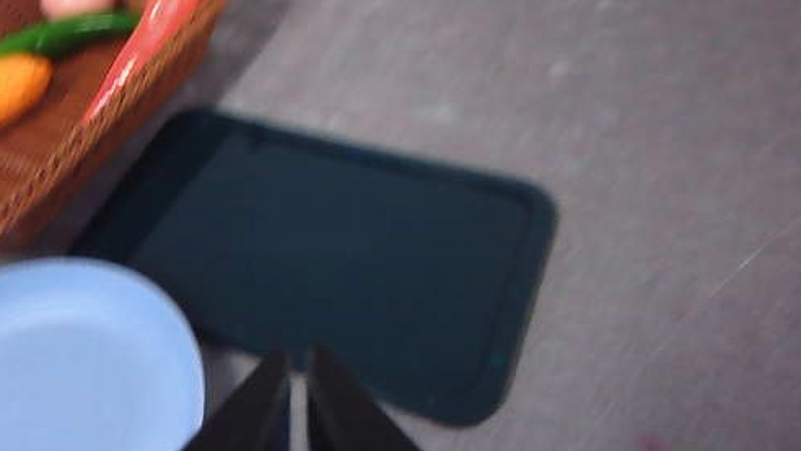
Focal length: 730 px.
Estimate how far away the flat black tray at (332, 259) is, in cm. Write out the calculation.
True span ~ 27.0 cm
Opposite edges: (126, 174), (529, 319)
Apparent span = sqrt((529 - 126)**2 + (319 - 174)**2) = 428 px
Depth = focal length * true span / apparent span = 730 * 27.0 / 428 = 46.1 cm
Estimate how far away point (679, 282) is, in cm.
39.5
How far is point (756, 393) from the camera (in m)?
0.35
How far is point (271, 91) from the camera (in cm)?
53.6
